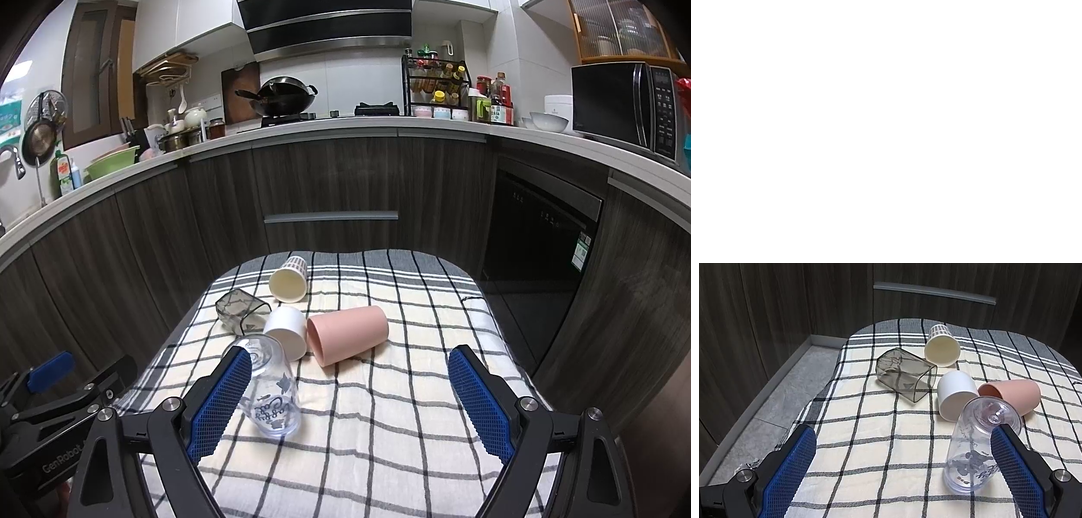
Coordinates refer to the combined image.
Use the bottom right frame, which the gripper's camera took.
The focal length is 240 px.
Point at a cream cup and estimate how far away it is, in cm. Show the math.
Location: (941, 347)
Endpoints: (927, 341), (960, 351)
Size in pixels = √((960 − 927)² + (351 − 341)²) = 34 px
Real size ≈ 7.3 cm
Distance = focal length × real size / size in pixels = 240 × 7.3 / 34 = 51.5 cm
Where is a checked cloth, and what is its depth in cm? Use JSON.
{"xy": [891, 467], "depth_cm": 30.6}
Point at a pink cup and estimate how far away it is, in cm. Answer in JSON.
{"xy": [1013, 395], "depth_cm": 34.5}
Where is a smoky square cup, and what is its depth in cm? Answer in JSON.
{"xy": [904, 374], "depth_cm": 39.6}
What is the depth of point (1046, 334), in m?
1.083
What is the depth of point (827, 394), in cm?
41.7
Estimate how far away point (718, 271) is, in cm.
57.2
